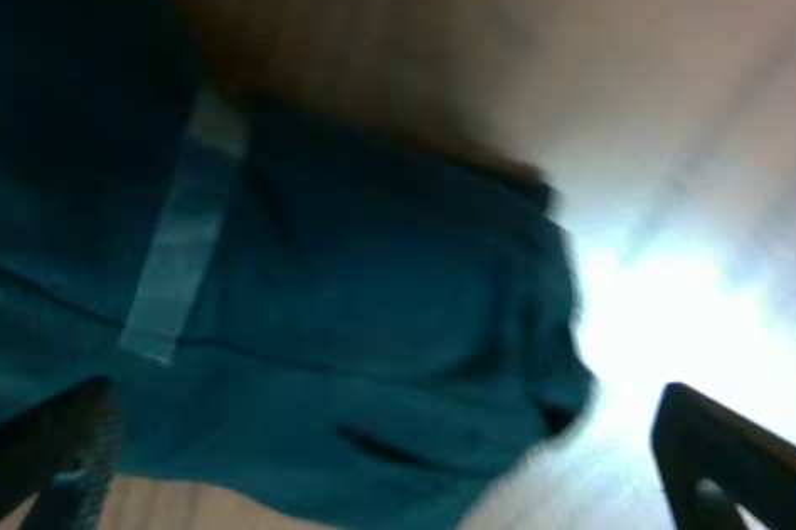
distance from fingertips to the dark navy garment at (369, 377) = 1.3 inches
